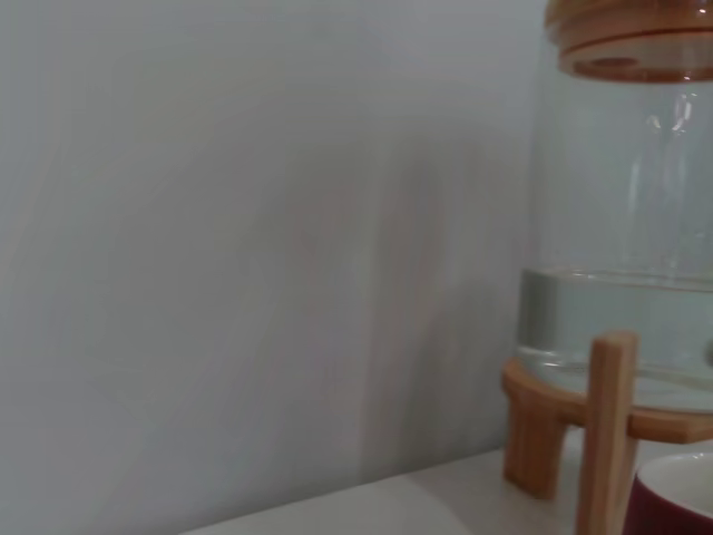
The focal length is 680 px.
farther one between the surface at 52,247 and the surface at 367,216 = The surface at 367,216
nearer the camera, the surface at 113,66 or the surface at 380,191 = The surface at 113,66
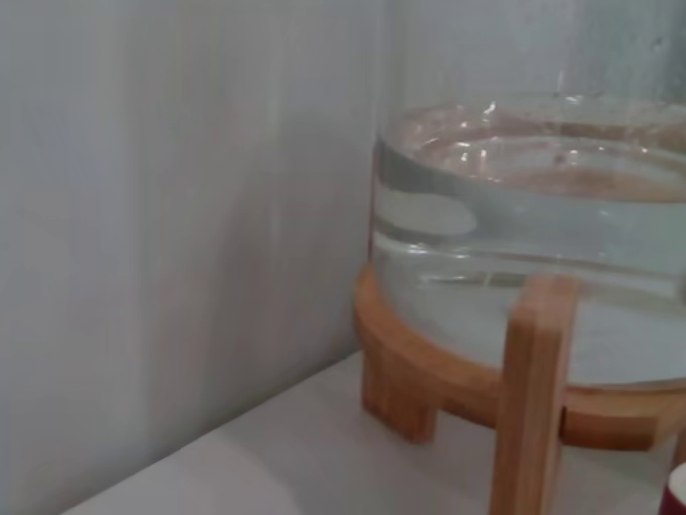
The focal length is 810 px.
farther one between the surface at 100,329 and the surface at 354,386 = The surface at 354,386
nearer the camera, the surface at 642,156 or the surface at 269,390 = The surface at 642,156
